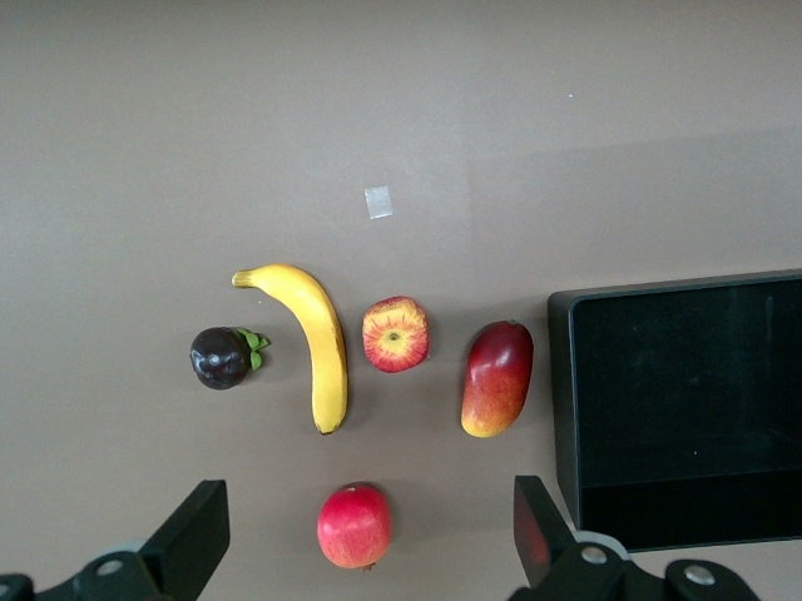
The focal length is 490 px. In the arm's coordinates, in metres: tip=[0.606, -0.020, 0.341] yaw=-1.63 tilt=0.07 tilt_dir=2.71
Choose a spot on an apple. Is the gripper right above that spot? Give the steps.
Apple: pixel (396, 334)
Going straight down, the gripper lands at: (401, 326)
Error right in the picture: about -0.006 m
Error up in the picture: about -0.008 m
Picture right, in the arm's axes = (cos(yaw), sin(yaw)) = (cos(-1.63), sin(-1.63)) = (-0.059, -0.998)
Picture up, in the arm's axes = (-sin(yaw), cos(yaw)) = (0.998, -0.059)
Move = error right * picture right + error up * picture up = -0.006 * (-0.059, -0.998) + (-0.008) * (0.998, -0.059) = (-0.008, 0.006) m
Target = tip + move = (0.606, -0.020) + (-0.008, 0.006) = (0.598, -0.014) m
Distance to move = sqrt((-0.008)^2 + 0.006^2) = 0.010 m
Lined up (within 0.02 m)? 0.010 < 0.02, so yes
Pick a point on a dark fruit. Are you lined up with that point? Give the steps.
Dark fruit: pixel (221, 358)
Going straight down, the gripper lands at: (401, 326)
Error right in the picture: about -0.175 m
Error up in the picture: about -0.030 m
Picture right, in the arm's axes = (cos(yaw), sin(yaw)) = (cos(-1.63), sin(-1.63)) = (-0.059, -0.998)
Picture up, in the arm's axes = (-sin(yaw), cos(yaw)) = (0.998, -0.059)
Move = error right * picture right + error up * picture up = -0.175 * (-0.059, -0.998) + (-0.030) * (0.998, -0.059) = (-0.020, 0.176) m
Target = tip + move = (0.606, -0.020) + (-0.020, 0.176) = (0.586, 0.156) m
Distance to move = sqrt((-0.020)^2 + 0.176^2) = 0.177 m
Lined up (within 0.02 m)? 0.177 >= 0.02, so no
